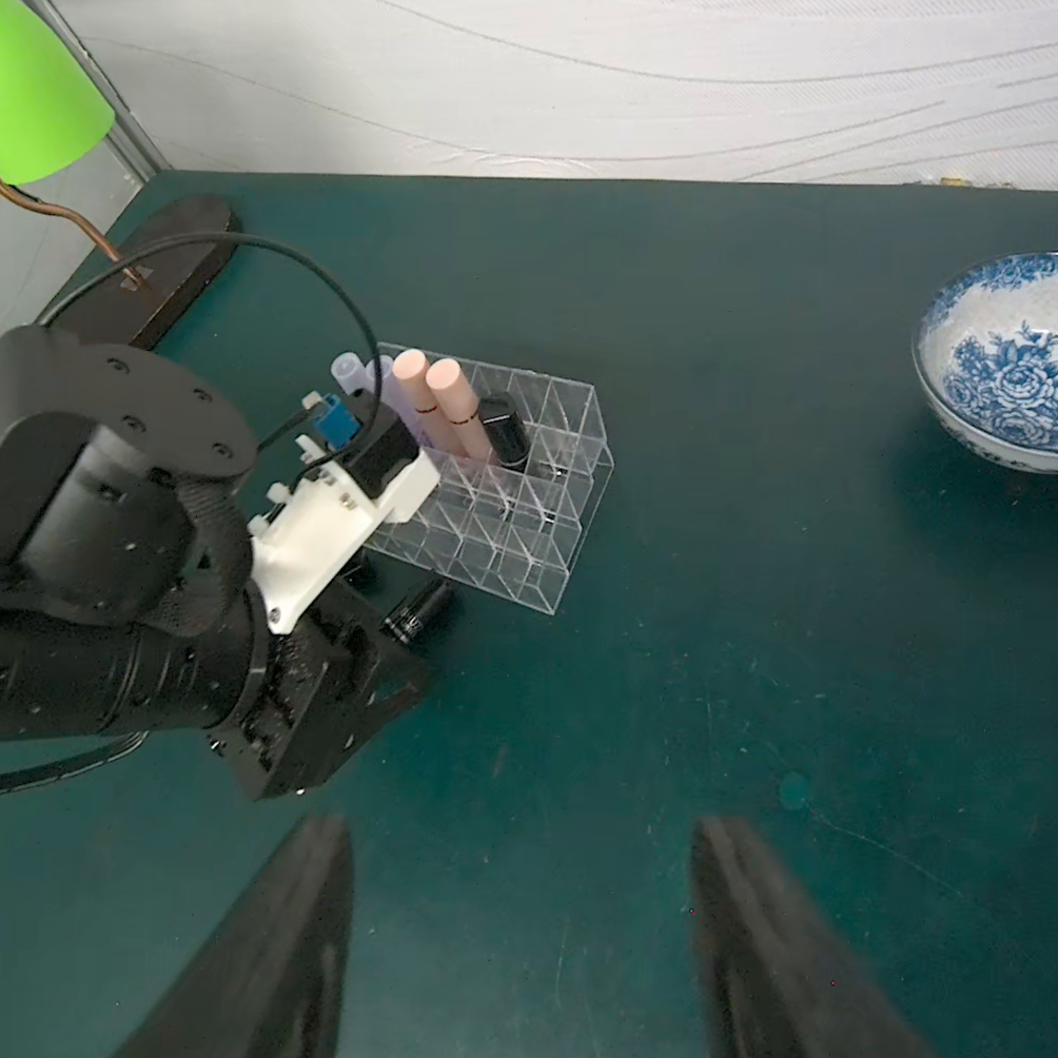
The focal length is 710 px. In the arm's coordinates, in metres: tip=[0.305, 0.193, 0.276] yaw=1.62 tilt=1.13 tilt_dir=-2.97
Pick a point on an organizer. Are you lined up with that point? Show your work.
Organizer: pixel (500, 528)
Where the gripper would land if lowered vertically: (674, 980)
Gap right in the picture: about -0.073 m
Gap up in the picture: about 0.209 m
Picture right, in the arm's axes = (cos(yaw), sin(yaw)) = (cos(1.62), sin(1.62)) = (-0.049, 0.999)
Picture up, in the arm's axes = (-sin(yaw), cos(yaw)) = (-0.999, -0.049)
Move = gap right * picture right + gap up * picture up = -0.073 * (-0.049, 0.999) + 0.209 * (-0.999, -0.049) = (-0.205, -0.083) m
Target = tip + move = (0.305, 0.193) + (-0.205, -0.083) = (0.100, 0.110) m
Length of the move = sqrt((-0.205)^2 + (-0.083)^2) = 0.221 m
Lined up (within 0.02 m)? 0.221 >= 0.02, so no
